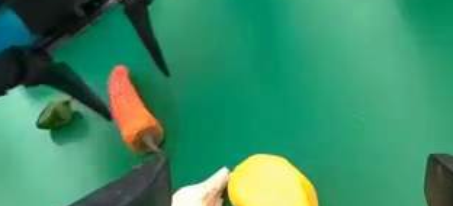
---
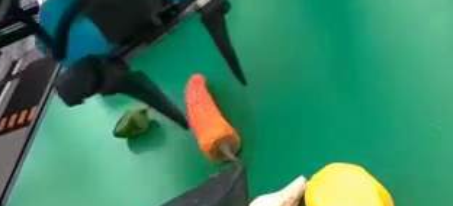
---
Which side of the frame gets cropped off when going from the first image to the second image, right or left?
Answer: right
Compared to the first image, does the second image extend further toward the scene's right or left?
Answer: left
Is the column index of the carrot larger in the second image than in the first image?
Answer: yes
